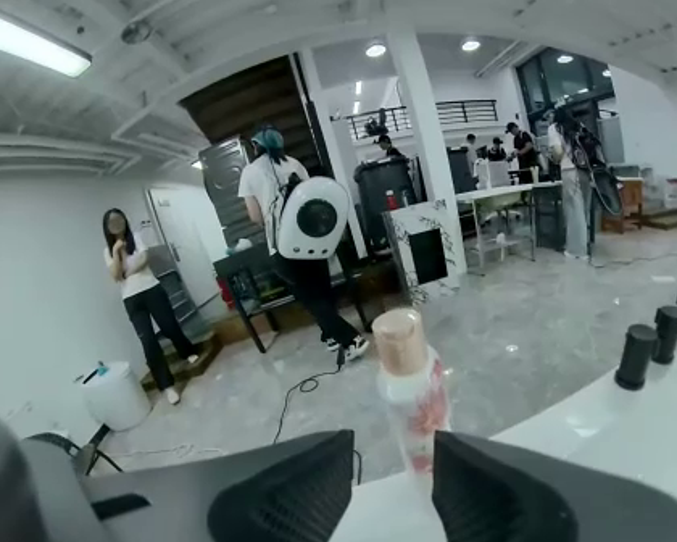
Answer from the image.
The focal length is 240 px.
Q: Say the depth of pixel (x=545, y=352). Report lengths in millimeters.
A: ~908 millimeters
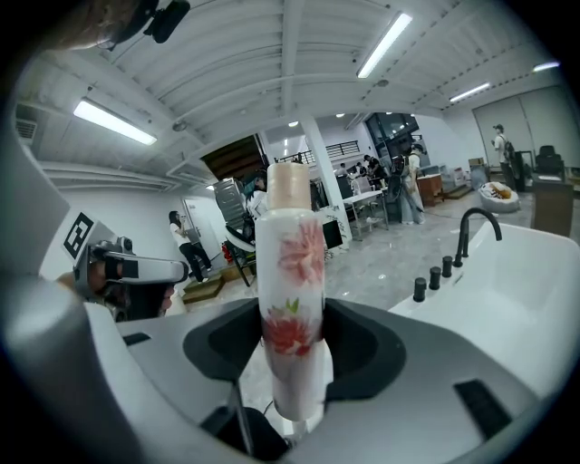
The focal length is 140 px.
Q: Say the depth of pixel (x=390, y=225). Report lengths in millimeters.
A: ~2594 millimeters
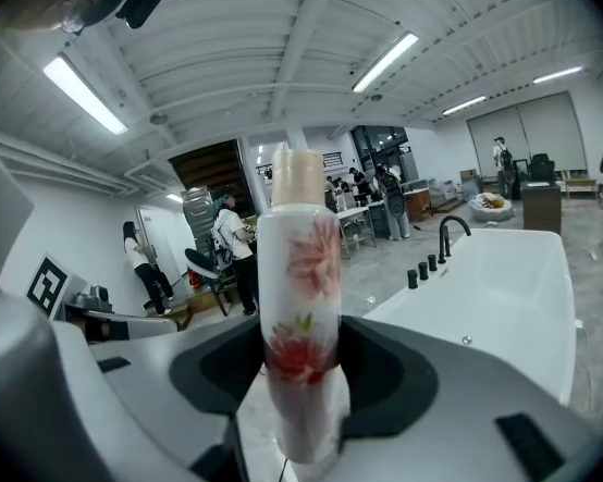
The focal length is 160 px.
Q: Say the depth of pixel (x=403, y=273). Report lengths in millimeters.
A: ~1837 millimeters
